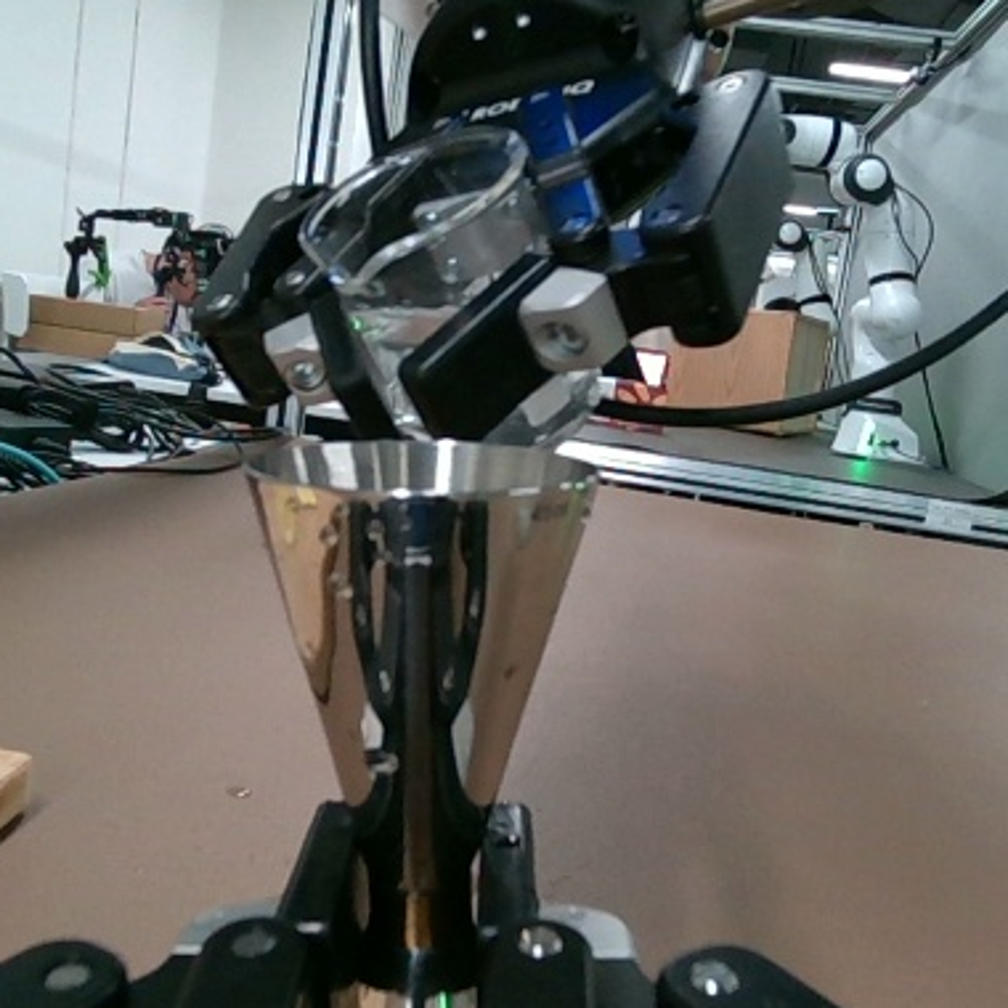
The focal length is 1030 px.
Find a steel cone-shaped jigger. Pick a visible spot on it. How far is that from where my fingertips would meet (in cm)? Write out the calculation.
Where the fingertips would meet: at (422, 863), depth: about 16.4 cm
Steel cone-shaped jigger: at (420, 555), depth: about 11.3 cm
Ahead = object depth - fingertip depth = 11.3 - 16.4 = -5.1 cm
Right of the fingertips: about 0.3 cm
Down from the fingertips: about -5.3 cm
Straight-line distance = sqrt(ahead^2 + right^2 + down^2) = sqrt((-5.1)^2 + 0.3^2 + (-5.3)^2) = 7.4 cm
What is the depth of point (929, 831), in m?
0.41
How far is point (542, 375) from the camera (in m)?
0.23
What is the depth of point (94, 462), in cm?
100.6
